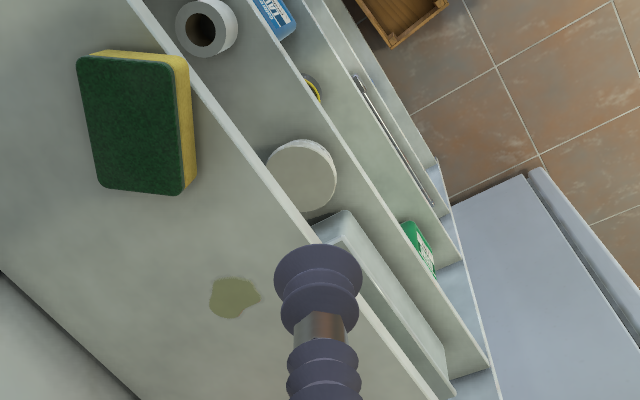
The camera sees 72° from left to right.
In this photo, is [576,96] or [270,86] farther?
[576,96]

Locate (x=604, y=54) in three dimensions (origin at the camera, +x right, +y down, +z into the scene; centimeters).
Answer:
(87.0, -44.5, 134.0)

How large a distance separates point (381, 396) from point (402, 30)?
1.210 m

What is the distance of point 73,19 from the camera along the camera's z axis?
0.301m

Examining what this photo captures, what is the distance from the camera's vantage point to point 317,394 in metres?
0.084

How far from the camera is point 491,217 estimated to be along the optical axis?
1.401 meters

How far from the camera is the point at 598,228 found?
5.260ft

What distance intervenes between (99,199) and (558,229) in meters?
1.163

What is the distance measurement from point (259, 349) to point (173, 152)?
0.220m

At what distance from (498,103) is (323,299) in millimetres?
1506

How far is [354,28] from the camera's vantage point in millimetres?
1337

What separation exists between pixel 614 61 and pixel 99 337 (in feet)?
5.084

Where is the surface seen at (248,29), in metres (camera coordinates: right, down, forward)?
(-0.087, -0.206, 0.530)

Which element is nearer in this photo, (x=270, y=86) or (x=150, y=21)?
(x=150, y=21)

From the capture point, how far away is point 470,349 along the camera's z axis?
714 millimetres

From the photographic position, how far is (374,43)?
1.415 meters

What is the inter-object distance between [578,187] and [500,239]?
1.592 ft

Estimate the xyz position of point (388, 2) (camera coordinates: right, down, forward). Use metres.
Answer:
(0.210, -0.607, 1.347)

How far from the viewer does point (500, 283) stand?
1.143m

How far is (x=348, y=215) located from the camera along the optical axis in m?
0.607

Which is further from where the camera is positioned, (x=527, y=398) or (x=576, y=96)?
(x=576, y=96)

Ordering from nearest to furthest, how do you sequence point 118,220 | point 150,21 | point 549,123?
point 150,21 < point 118,220 < point 549,123

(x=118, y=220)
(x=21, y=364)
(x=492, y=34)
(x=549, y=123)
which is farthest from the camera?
(x=549, y=123)
